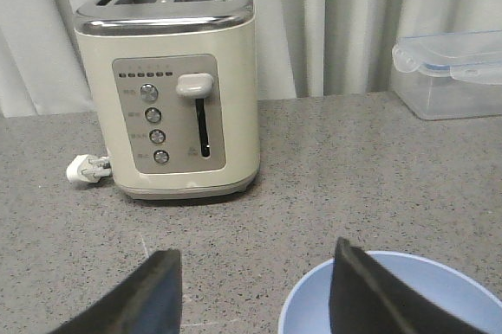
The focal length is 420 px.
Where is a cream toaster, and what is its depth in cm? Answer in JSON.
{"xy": [167, 52], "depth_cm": 33.3}
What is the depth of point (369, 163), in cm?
47.9
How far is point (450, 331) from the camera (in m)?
0.075
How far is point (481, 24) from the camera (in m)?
0.620
